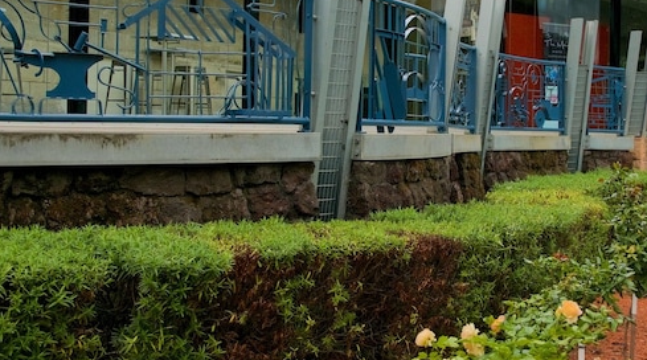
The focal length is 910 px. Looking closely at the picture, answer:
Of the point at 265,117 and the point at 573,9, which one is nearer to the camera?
the point at 265,117

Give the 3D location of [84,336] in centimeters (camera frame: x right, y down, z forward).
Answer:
(-102, 67, 412)

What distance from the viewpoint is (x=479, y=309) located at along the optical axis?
20.3 ft

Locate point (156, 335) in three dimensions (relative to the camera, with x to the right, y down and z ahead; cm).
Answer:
(-75, 71, 435)

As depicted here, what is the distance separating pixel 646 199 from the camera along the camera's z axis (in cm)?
1013

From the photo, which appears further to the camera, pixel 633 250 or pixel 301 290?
pixel 633 250

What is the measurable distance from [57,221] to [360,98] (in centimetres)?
251

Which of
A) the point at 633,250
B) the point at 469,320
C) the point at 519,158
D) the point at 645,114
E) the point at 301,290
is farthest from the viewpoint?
the point at 645,114

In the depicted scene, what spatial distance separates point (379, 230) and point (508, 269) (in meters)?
1.40

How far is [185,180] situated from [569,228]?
3.39 m

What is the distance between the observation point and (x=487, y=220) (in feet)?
22.0

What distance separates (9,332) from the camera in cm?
383

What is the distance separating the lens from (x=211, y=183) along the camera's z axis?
5872 mm

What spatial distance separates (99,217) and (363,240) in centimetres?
150

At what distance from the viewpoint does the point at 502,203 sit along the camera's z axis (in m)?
8.37

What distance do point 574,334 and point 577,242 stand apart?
12.7ft

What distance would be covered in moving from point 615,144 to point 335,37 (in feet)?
32.7

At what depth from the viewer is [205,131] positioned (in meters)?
5.87

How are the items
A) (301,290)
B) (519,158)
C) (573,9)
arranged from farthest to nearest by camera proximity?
(573,9) > (519,158) > (301,290)

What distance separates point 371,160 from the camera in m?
7.10

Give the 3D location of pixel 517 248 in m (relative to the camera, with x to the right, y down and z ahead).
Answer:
(1.44, 0.50, 6.64)

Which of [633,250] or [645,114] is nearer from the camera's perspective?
[633,250]

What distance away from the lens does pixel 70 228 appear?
5.15 metres
